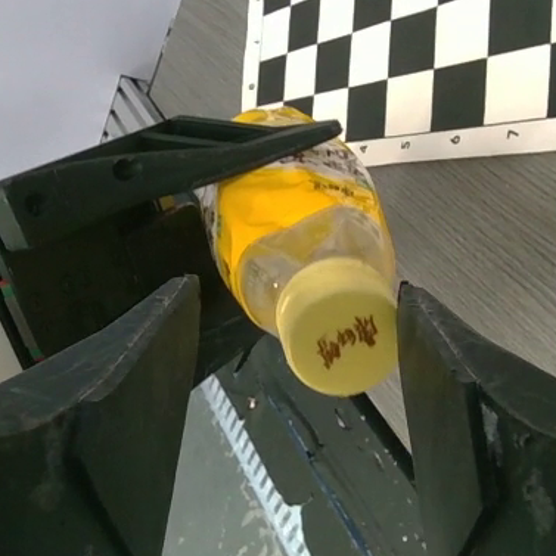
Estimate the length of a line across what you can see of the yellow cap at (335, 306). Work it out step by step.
Physical span: about 3.4 cm
Edges: (334, 258), (339, 395)
Span in pixels = sqrt((339 - 334)^2 + (395 - 258)^2) = 137 px
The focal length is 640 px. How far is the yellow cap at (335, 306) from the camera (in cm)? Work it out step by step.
Distance = focal length * physical span / span in pixels = 640 * 3.4 / 137 = 15.9 cm
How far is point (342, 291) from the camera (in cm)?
15.0
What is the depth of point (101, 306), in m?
0.230
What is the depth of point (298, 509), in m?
0.427
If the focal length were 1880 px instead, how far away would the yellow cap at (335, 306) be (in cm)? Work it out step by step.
Distance = focal length * physical span / span in pixels = 1880 * 3.4 / 137 = 46.7 cm
